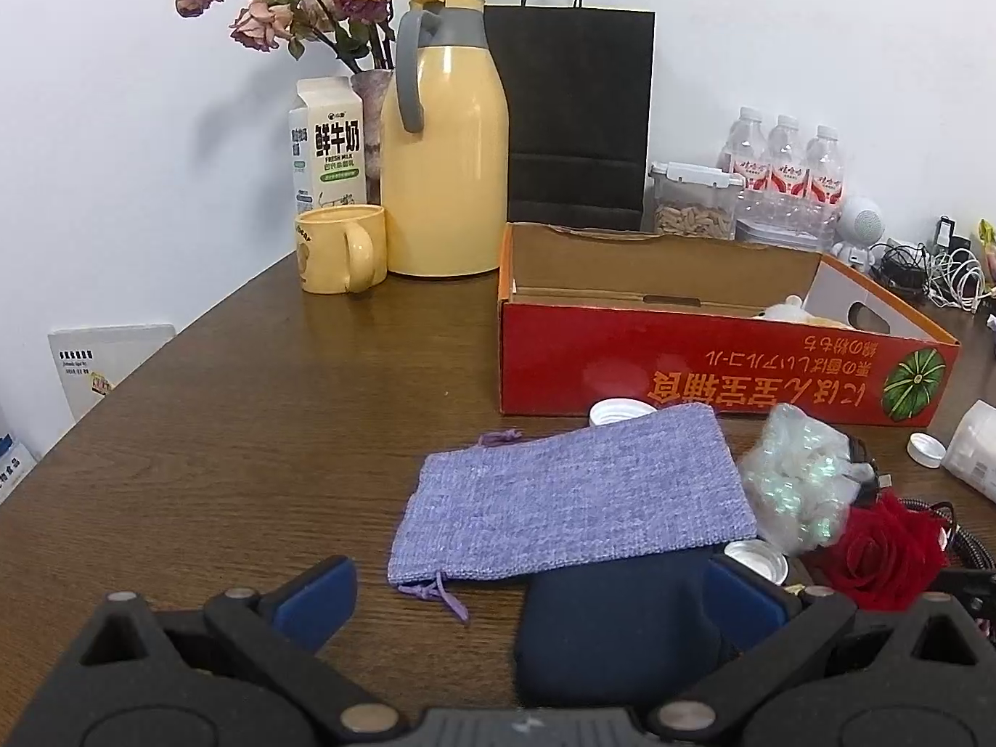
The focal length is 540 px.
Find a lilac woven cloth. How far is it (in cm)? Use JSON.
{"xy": [652, 483], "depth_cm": 20.9}
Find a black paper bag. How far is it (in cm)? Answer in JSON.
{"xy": [576, 67], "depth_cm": 54.6}
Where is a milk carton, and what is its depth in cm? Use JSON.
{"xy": [325, 120], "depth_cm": 52.3}
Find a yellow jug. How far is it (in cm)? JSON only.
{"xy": [443, 116], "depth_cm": 46.0}
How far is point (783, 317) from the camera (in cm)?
36.5
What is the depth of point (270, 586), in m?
0.201
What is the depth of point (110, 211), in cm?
72.9
